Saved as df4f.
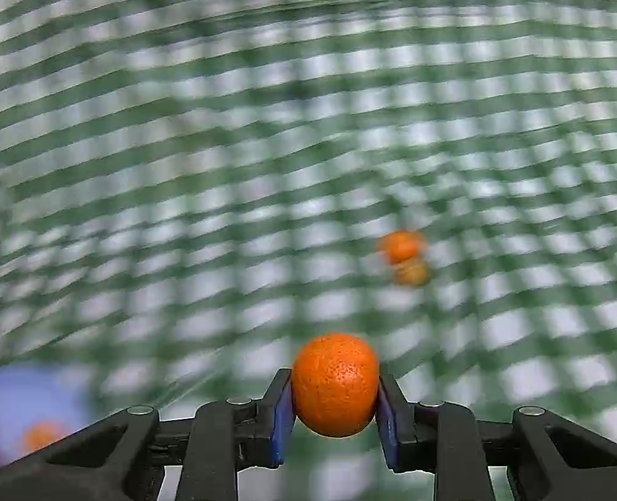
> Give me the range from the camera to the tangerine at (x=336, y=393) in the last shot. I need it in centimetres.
12.3 centimetres
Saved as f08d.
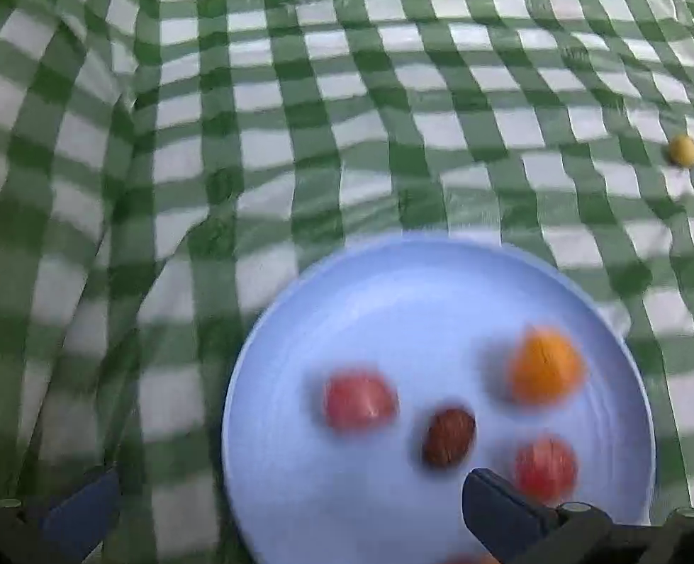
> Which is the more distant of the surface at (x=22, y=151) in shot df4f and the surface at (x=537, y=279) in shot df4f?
the surface at (x=22, y=151) in shot df4f
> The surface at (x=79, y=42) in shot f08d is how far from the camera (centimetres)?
29.2 centimetres
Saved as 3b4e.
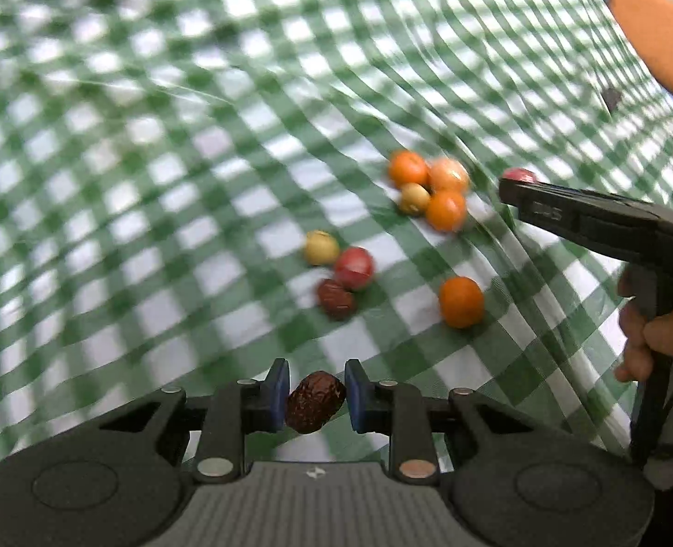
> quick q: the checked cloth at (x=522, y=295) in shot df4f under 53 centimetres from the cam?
yes
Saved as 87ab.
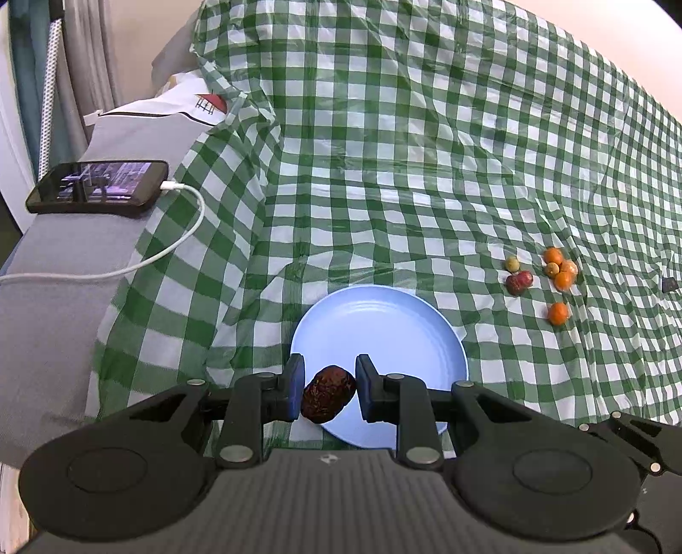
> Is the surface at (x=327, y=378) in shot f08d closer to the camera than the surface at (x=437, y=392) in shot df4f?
yes
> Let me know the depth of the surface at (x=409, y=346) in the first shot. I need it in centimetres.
34.5 centimetres
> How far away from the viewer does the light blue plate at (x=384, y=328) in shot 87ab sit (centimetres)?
37.5 centimetres
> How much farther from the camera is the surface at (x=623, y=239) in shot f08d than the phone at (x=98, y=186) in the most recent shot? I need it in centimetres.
6.7 centimetres
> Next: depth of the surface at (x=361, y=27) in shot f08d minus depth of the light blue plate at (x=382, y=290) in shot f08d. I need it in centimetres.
15.3 centimetres
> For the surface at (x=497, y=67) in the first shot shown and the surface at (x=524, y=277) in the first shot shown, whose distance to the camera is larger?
the surface at (x=497, y=67) in the first shot shown
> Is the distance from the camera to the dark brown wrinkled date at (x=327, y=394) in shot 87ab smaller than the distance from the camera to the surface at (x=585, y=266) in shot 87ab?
yes
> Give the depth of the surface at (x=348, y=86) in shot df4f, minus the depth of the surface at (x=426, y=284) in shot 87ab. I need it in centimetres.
16.9 centimetres
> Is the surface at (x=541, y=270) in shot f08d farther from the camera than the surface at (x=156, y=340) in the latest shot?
yes
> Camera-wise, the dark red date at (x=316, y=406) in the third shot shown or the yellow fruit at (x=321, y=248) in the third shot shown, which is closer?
the dark red date
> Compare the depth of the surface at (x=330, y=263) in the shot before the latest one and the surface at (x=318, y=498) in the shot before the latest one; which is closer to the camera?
the surface at (x=318, y=498) in the shot before the latest one
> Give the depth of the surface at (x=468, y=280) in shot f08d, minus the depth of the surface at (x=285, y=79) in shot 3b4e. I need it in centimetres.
-10.2 centimetres
